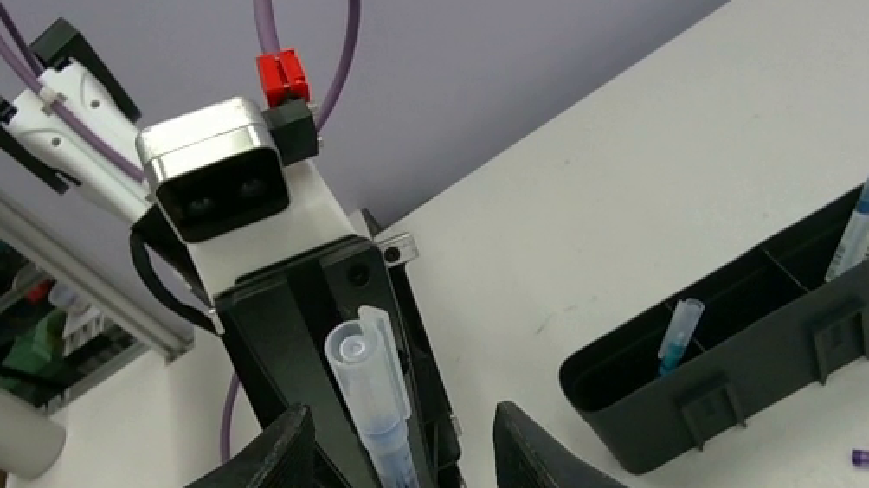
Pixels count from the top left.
Operator: Are my finger tips less than 0.7 meters off from the blue pen located at (850, 251)?
Robot: yes
Operator: Would you need to slide right to line up with the black organiser located at (781, 326)?
Robot: yes
Operator: Going 0.4 meters along the direction the fingers point: short of the black organiser located at (781, 326) still?
Robot: no
